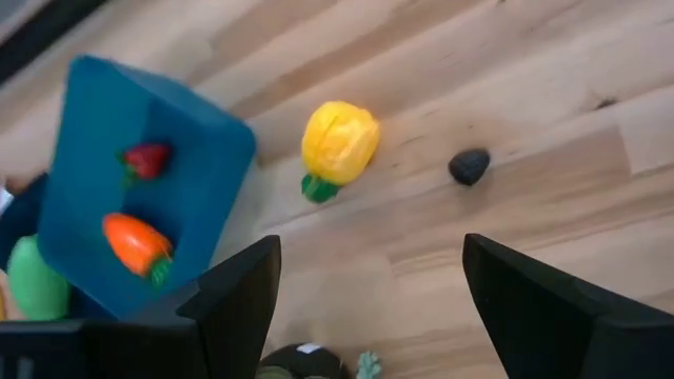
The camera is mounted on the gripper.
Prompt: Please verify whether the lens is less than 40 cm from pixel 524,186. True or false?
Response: True

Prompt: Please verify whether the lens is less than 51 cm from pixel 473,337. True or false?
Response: True

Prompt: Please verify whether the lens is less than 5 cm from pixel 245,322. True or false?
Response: False

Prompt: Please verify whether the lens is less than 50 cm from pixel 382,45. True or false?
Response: True

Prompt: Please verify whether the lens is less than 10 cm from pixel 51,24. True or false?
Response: False

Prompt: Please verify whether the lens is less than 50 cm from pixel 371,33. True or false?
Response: True

